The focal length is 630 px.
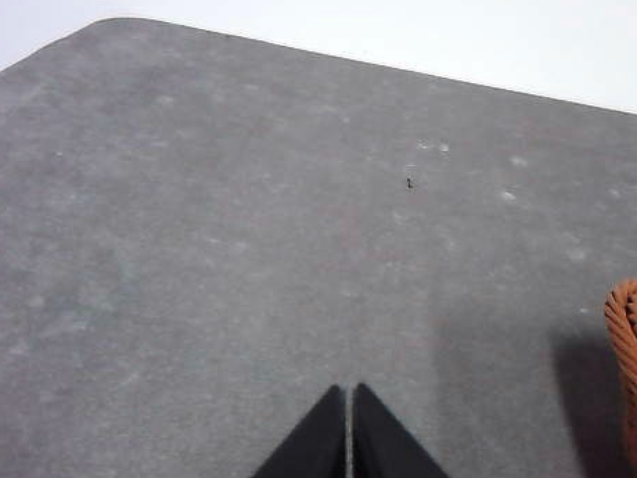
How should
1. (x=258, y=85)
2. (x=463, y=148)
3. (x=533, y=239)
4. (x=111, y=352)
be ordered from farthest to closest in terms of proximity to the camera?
(x=258, y=85) → (x=463, y=148) → (x=533, y=239) → (x=111, y=352)

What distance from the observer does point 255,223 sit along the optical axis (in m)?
0.407

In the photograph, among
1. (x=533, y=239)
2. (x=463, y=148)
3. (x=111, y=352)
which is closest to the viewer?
(x=111, y=352)

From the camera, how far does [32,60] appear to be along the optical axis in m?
0.589

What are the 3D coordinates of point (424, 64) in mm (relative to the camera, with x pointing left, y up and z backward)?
(-124, 204, -731)

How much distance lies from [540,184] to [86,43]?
18.25 inches

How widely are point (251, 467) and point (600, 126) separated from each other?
57.4 centimetres

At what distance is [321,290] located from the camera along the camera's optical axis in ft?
1.174

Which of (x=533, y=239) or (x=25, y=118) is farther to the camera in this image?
(x=25, y=118)

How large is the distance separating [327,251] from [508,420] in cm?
15.2

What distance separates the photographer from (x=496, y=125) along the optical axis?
24.62 inches

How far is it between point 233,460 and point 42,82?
0.413 meters

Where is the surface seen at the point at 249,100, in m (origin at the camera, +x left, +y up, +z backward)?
(0.062, 0.127, -0.584)

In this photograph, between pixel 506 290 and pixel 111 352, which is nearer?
pixel 111 352

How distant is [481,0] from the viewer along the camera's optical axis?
0.687m

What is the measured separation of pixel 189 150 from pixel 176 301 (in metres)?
0.179

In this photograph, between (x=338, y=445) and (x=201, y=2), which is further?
(x=201, y=2)

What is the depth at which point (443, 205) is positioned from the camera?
46.5 centimetres

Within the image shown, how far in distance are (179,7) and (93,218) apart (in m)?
0.432

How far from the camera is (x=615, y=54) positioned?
2.286ft

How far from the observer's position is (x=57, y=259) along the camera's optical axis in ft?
1.141

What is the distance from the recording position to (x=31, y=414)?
261 millimetres

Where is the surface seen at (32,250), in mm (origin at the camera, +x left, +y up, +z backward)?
(154, -6, -352)
